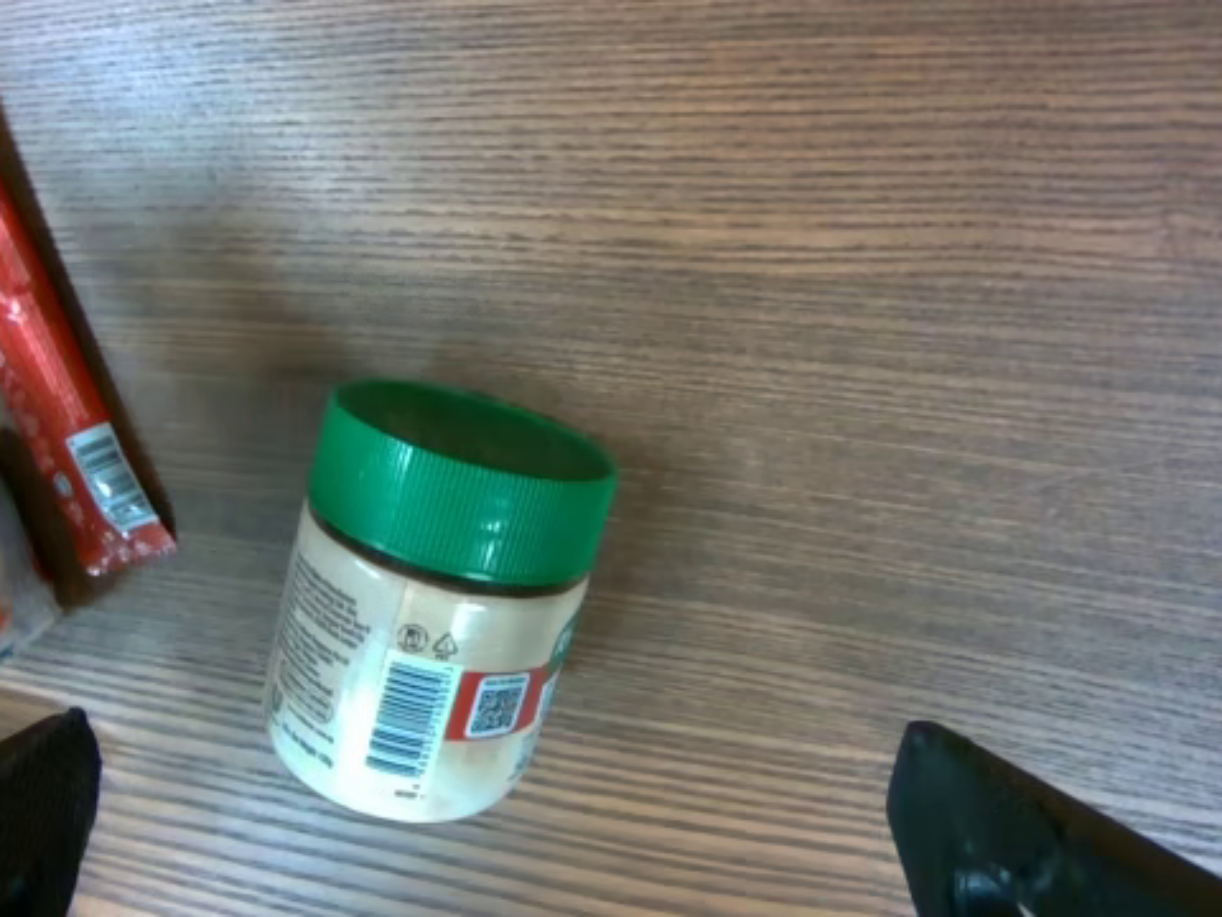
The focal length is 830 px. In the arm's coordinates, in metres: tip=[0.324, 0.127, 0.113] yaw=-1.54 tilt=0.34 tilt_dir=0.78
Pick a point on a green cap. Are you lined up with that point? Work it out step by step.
Green cap: at (459, 482)
Where the gripper would land: (584, 559)
Gap right in the image ≈ -0.021 m
Gap up in the image ≈ 0.019 m
Image right, in the arm's axes = (cos(yaw), sin(yaw)) = (cos(-1.54), sin(-1.54)) = (0.031, -1.000)
Image up, in the arm's axes = (-sin(yaw), cos(yaw)) = (1.000, 0.031)
Move = gap right * image right + gap up * image up = -0.021 * (0.031, -1.000) + 0.019 * (1.000, 0.031) = (0.018, 0.022) m
New position = tip + move = (0.324, 0.127) + (0.018, 0.022) = (0.342, 0.149) m
Distance to move = sqrt(0.018^2 + 0.022^2) = 0.028 m
Lined up (within 0.02 m)? 0.028 >= 0.02, so no
